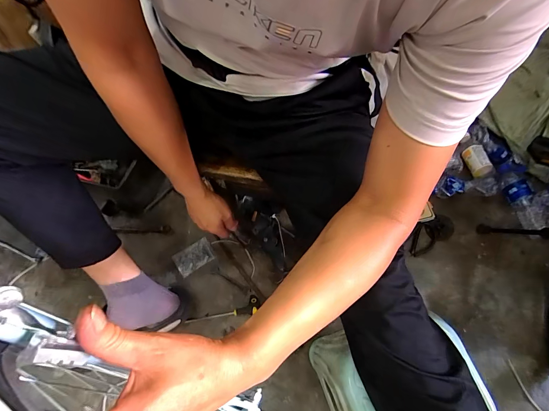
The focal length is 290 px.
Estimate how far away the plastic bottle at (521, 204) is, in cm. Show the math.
Edges: (507, 173), (539, 229)
Physical span ~ 18.0 cm
Span in the image = sqrt((539 - 507)**2 + (229 - 173)**2) = 64 px
Distance from the camera = focal length * physical span / span in the image = 290 * 18.0 / 64 = 81.6 cm
